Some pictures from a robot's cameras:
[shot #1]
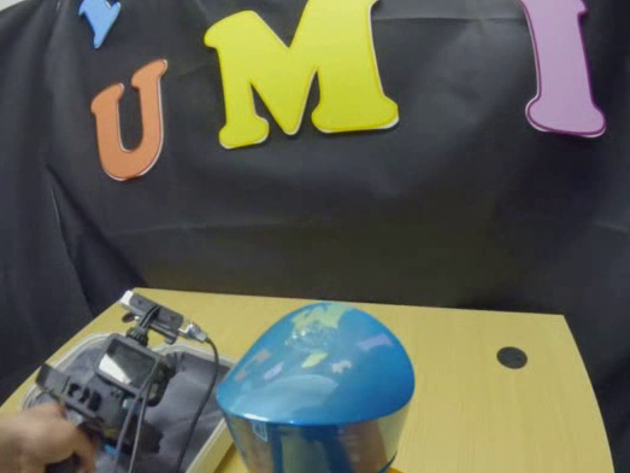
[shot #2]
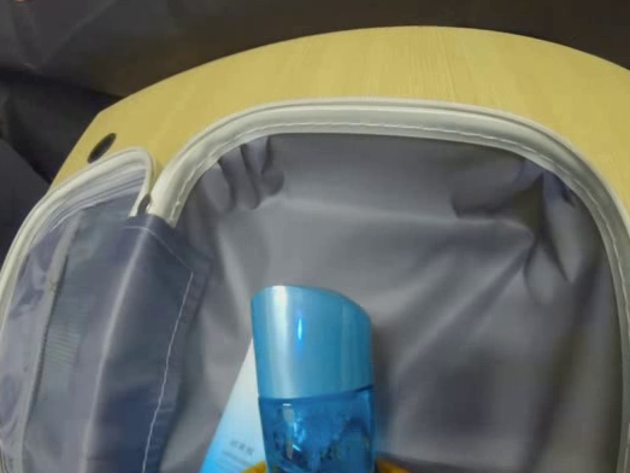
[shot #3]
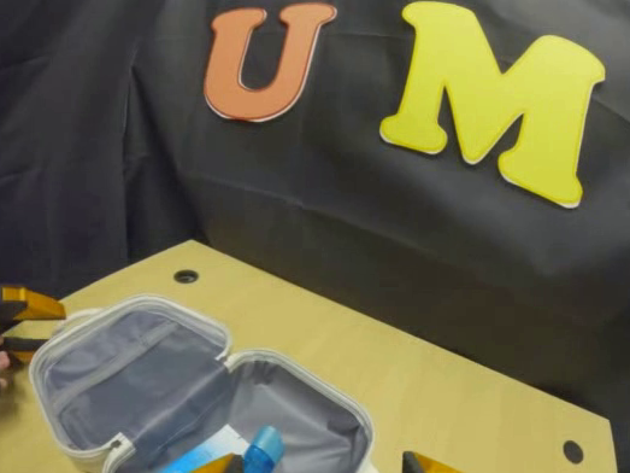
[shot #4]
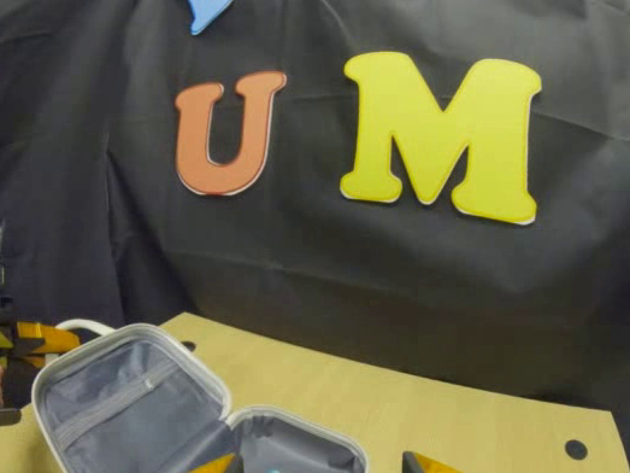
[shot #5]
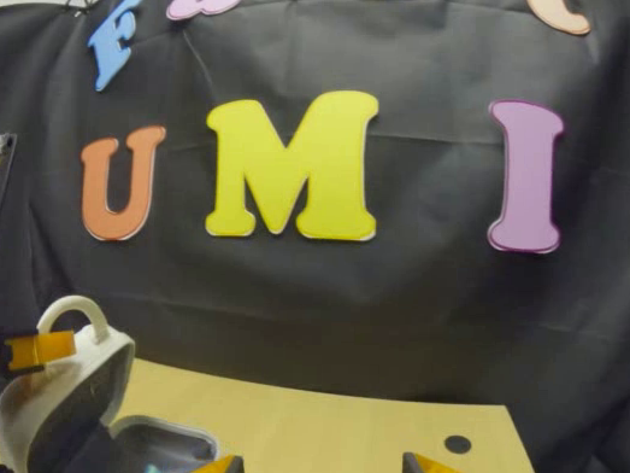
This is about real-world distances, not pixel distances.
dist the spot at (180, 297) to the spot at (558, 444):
105.0 cm
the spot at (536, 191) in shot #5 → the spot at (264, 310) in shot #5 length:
65.3 cm
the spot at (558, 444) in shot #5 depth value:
72.0 cm
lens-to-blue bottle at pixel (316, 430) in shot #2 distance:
10.1 cm
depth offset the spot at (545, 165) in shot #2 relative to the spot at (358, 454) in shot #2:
5.5 cm
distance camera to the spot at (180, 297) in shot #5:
92.6 cm
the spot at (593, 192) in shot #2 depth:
14.0 cm
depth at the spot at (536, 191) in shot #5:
72.0 cm
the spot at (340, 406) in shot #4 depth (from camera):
64.2 cm
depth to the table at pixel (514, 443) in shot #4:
53.2 cm
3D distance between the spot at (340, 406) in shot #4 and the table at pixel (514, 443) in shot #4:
33.1 cm
